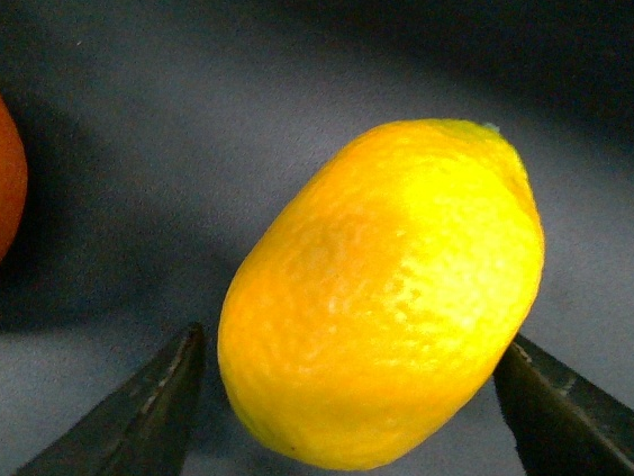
**Determine the distance from the point at x=116, y=98 to the black shelf tier near x=286, y=65. Reply in plain English.**
My estimate is 5.0 cm.

**Q: distance between the point at x=169, y=7 and the point at x=309, y=194? Reply in plain English.**
About 8.4 cm, straight-line.

**Which one is more distant from the lens: the point at x=310, y=403 or the black shelf tier near x=286, y=65? Reply in plain English.**
Probably the black shelf tier near x=286, y=65.

**Depth estimate for the point at x=450, y=197, please. Reply in plain English.**
Close to 7.7 cm.

